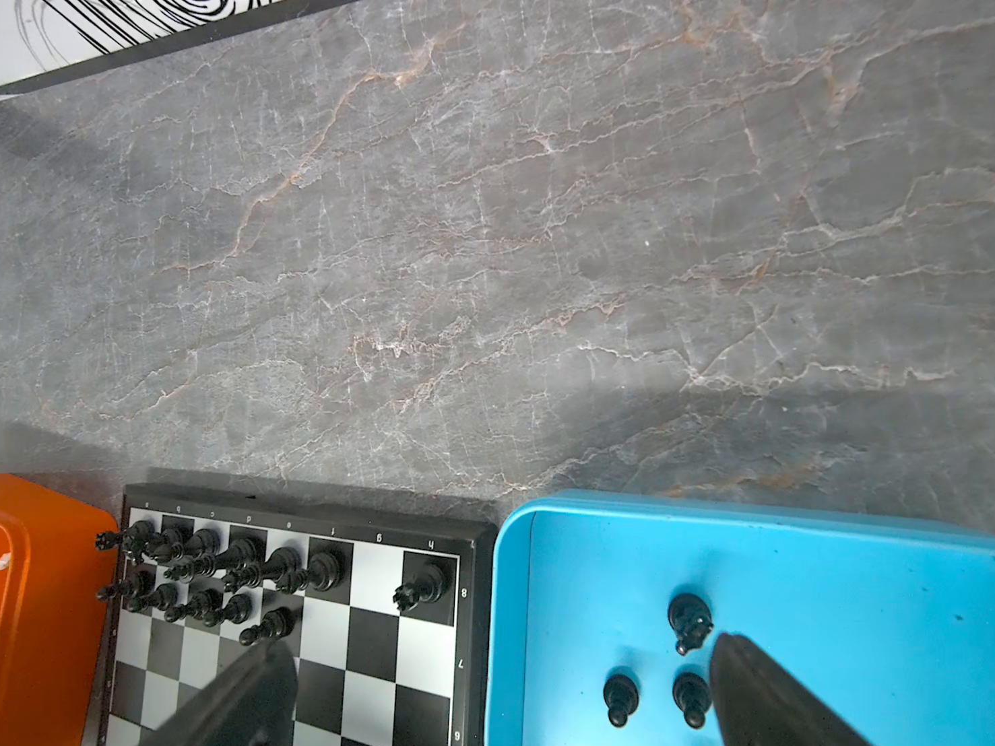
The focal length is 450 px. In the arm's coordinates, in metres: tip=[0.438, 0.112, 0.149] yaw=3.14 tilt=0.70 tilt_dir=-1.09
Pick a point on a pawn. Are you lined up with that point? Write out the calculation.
Pawn: at (279, 621)
Where the gripper would land, going straight down: (596, 550)
Offset right in the picture ≈ -0.177 m
Offset up in the picture ≈ -0.042 m
Picture right, in the arm's axes = (cos(yaw), sin(yaw)) = (cos(3.14), sin(3.14)) = (-1.000, 0.002)
Picture up, in the arm's axes = (-sin(yaw), cos(yaw)) = (-0.002, -1.000)
Move = offset right × picture right + offset up × picture up = -0.177 × (-1.000, 0.002) + (-0.042) × (-0.002, -1.000) = (0.177, 0.042) m
Goal = tip + move = (0.438, 0.112) + (0.177, 0.042) = (0.615, 0.154) m
Distance to move = √(0.177² + 0.042²) = 0.182 m
Lined up (within 0.02 m)? 0.182 ≥ 0.02, so no
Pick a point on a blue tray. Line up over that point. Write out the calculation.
Blue tray: at (961, 641)
Where the gripper would land, going straight down: (596, 550)
Offset right in the picture ≈ 0.135 m
Offset up in the picture ≈ -0.024 m
Picture right, in the arm's axes = (cos(yaw), sin(yaw)) = (cos(3.14), sin(3.14)) = (-1.000, 0.002)
Picture up, in the arm's axes = (-sin(yaw), cos(yaw)) = (-0.002, -1.000)
Move = offset right × picture right + offset up × picture up = 0.135 × (-1.000, 0.002) + (-0.024) × (-0.002, -1.000) = (-0.135, 0.024) m
Goal = tip + move = (0.438, 0.112) + (-0.135, 0.024) = (0.303, 0.136) m
Distance to move = √((-0.135)² + 0.024²) = 0.137 m
Lined up before moving (within 0.02 m)? 0.137 ≥ 0.02, so no
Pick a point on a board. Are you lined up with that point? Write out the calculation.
Board: at (387, 742)
Where the gripper would land, going straight down: (596, 550)
Offset right in the picture ≈ -0.108 m
Offset up in the picture ≈ -0.092 m
Picture right, in the arm's axes = (cos(yaw), sin(yaw)) = (cos(3.14), sin(3.14)) = (-1.000, 0.002)
Picture up, in the arm's axes = (-sin(yaw), cos(yaw)) = (-0.002, -1.000)
Move = offset right × picture right + offset up × picture up = -0.108 × (-1.000, 0.002) + (-0.092) × (-0.002, -1.000) = (0.108, 0.092) m
Goal = tip + move = (0.438, 0.112) + (0.108, 0.092) = (0.546, 0.204) m
Distance to move = √(0.108² + 0.092²) = 0.142 m
Lined up (within 0.02 m)? 0.142 ≥ 0.02, so no
